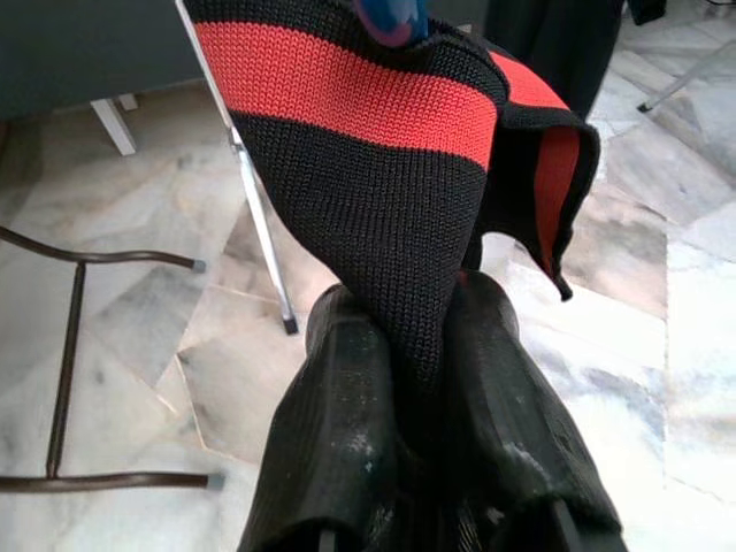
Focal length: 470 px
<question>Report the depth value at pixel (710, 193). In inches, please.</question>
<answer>The camera is 42.1 inches from pixel (710, 193).</answer>
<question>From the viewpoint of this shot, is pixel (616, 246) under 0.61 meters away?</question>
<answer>no</answer>
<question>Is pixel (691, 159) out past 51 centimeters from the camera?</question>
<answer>yes</answer>
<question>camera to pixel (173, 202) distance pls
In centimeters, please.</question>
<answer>Maybe 113.2 centimeters.</answer>
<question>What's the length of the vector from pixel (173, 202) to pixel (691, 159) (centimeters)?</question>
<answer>roughly 128.1 centimeters</answer>
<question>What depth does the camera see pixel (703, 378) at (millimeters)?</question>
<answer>It's roughly 809 millimeters from the lens.</answer>
